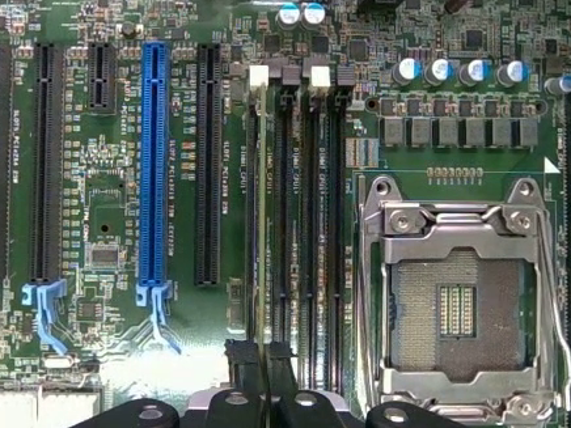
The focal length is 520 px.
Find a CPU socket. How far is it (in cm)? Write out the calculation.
Position in the image: (459, 297)
Opposite edges: (356, 308), (559, 312)
Apparent size = √((559 − 356)² + (312 − 308)²) = 203 px
Physical size ≈ 7.8 cm
Distance from the camera = focal length × physical size / apparent size = 520 × 7.8 / 203 = 20.0 cm
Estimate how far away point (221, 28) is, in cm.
20.2
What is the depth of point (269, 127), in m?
0.199
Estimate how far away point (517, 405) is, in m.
0.193
